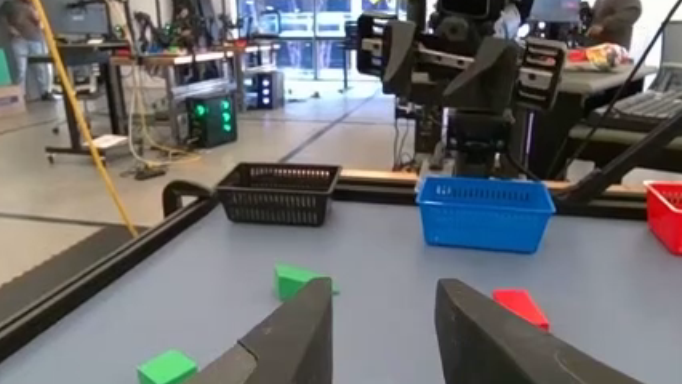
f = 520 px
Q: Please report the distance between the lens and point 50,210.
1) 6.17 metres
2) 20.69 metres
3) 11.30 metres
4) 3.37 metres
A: 4) 3.37 metres
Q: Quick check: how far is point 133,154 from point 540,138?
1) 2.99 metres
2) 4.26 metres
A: 2) 4.26 metres
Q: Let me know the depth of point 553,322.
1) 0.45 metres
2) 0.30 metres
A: 1) 0.45 metres
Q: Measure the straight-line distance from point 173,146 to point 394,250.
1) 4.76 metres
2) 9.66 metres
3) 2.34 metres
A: 1) 4.76 metres
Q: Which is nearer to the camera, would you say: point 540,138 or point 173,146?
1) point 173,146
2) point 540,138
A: 2) point 540,138
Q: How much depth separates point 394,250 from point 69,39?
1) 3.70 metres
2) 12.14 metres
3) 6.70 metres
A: 1) 3.70 metres
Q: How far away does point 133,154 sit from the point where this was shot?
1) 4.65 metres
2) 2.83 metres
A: 1) 4.65 metres
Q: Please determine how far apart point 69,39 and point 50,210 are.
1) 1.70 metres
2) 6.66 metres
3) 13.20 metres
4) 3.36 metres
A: 1) 1.70 metres
